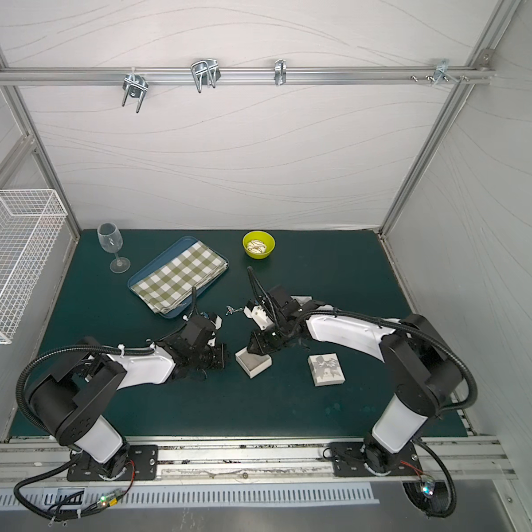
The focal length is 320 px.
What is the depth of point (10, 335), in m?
0.605
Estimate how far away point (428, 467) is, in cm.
76.5
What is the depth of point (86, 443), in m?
0.540
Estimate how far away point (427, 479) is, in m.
0.729
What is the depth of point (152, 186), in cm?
110.3
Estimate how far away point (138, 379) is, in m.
0.562
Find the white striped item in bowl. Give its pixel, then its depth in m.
(256, 246), 1.153 m
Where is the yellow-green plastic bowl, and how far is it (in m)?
(268, 239), 1.162 m
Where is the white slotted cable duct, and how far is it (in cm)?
(57, 499), 73.1 cm
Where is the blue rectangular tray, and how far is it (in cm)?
(162, 260), 114.1 cm
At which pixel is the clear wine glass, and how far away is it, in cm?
(109, 236), 99.7 cm
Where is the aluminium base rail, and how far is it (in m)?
(1, 464), 0.764 m
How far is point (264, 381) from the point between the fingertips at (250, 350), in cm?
9.0
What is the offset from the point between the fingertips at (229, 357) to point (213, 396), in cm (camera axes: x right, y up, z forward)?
-4.4, -8.5, -5.2
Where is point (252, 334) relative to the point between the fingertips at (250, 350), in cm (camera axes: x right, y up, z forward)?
-0.4, 6.6, -9.3
